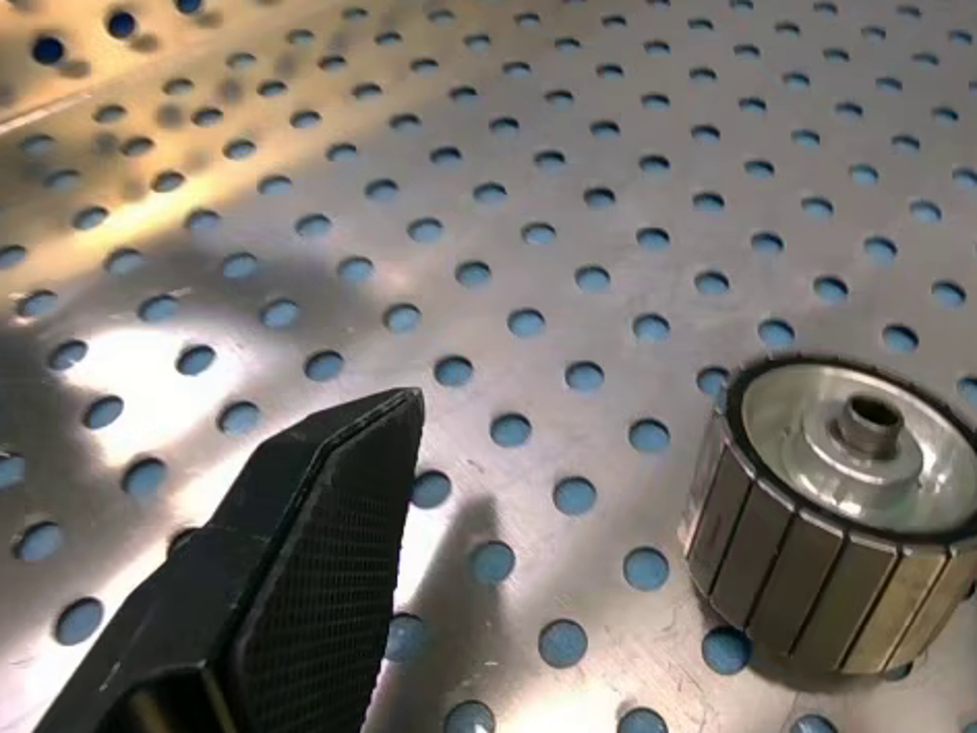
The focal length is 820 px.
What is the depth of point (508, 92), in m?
0.19
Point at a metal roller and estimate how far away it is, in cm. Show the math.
Location: (849, 512)
Opposite edges: (703, 441), (966, 591)
Size in the image = √((966 − 703)² + (591 − 441)²) = 303 px
Actual size ≈ 3.6 cm
Distance = focal length × actual size / size in the image = 820 × 3.6 / 303 = 9.7 cm
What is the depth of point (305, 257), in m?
0.15
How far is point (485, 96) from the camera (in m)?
0.19
